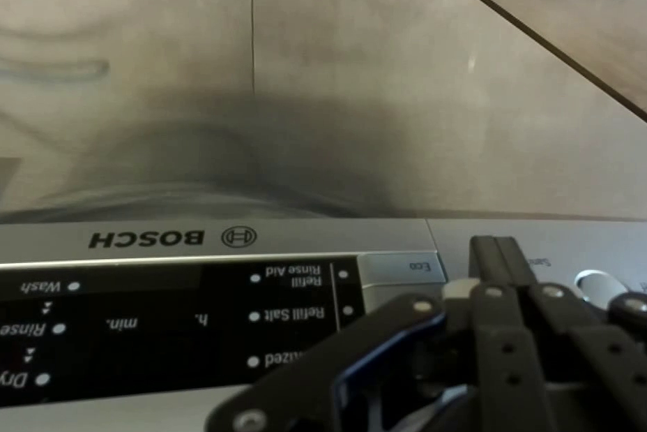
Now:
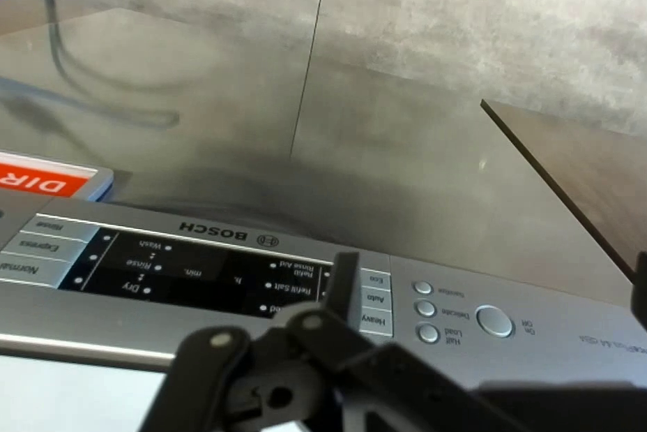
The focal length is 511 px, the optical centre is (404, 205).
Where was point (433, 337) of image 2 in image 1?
hidden
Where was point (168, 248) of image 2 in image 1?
[74, 286]
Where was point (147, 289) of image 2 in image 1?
[43, 378]
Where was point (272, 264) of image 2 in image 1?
[255, 277]
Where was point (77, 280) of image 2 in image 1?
out of view
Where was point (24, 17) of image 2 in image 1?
out of view
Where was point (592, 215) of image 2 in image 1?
[642, 102]
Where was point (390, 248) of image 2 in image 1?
[418, 201]
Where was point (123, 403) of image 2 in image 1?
out of view
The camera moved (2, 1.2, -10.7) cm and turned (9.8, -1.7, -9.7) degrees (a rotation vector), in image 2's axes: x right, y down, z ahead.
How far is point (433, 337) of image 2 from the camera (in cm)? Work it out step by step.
In image 1: hidden, so can't triangulate
Depth by eye ≈ 25.7 cm
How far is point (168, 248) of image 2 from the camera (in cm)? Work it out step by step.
In image 1: (74, 286)
Lens distortion: small
With the camera's turn undone = (74, 286) rotated by (-9.8, 1.7, 9.7) degrees = (68, 318)
Disparity in x = 68 − 168 = -100 px
Pixels from centre = 68 − 404 = -336 px
Depth = (focal length × move right − pixels from centre × move ahead) ÷ disparity = (511 × 2 − (-336) × (-10.7)) ÷ (-100) = (1022 − 3595.2) ÷ (-100) = -2573.2 ÷ (-100) = 25.7 cm
